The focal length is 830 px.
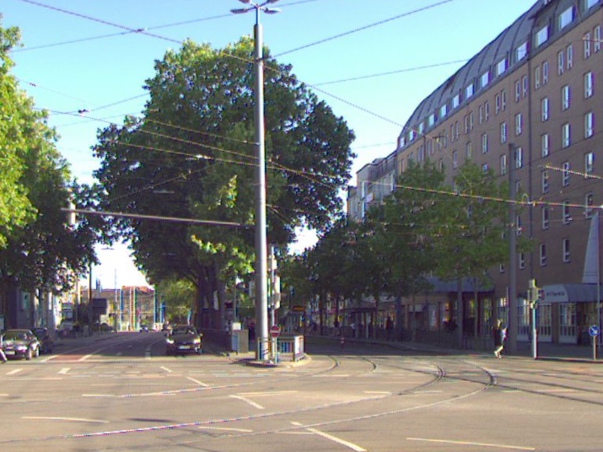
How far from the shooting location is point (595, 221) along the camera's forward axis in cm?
6194

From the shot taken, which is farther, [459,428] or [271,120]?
[271,120]

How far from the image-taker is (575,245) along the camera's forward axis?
64.5 metres

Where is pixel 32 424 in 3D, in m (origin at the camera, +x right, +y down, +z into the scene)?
(-3.13, 2.21, 9.19)

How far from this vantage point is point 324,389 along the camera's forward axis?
14.0 m

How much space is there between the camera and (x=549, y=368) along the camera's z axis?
19.7 meters

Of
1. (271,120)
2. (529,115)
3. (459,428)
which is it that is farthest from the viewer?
(529,115)

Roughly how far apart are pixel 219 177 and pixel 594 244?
99.0 ft

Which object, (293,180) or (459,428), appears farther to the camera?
(293,180)

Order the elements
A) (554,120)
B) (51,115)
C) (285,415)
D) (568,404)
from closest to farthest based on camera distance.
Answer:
(285,415), (568,404), (51,115), (554,120)

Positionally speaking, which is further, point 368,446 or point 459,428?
point 459,428

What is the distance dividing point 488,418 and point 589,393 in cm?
402

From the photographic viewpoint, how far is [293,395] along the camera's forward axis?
13.1 m

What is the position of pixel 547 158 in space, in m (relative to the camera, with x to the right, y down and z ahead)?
(18.55, -4.85, 69.43)

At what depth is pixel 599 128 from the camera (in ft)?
203

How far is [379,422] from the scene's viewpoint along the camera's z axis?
10.3 meters

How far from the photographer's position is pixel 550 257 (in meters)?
68.3

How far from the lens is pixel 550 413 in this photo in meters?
11.6

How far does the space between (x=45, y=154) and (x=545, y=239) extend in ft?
128

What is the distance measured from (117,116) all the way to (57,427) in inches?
1783

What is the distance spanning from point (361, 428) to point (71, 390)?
5.11 meters

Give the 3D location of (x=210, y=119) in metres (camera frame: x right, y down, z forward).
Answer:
(-5.81, -6.34, 52.27)

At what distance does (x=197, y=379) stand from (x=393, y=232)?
44.3m
